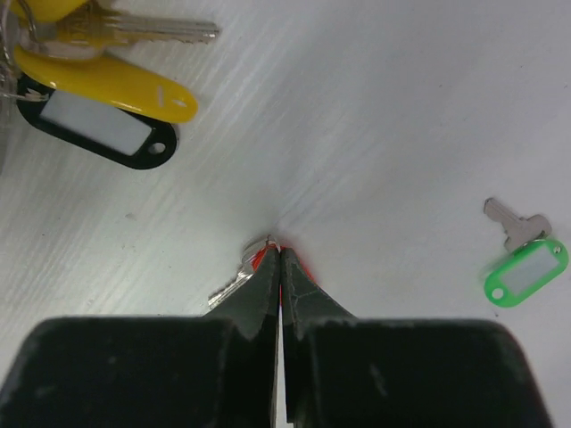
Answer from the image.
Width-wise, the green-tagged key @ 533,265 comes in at 2cm.
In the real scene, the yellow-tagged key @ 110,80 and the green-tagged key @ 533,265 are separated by 22cm, point to point.
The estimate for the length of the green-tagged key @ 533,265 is 5cm.
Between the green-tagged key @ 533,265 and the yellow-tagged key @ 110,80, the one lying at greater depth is the green-tagged key.
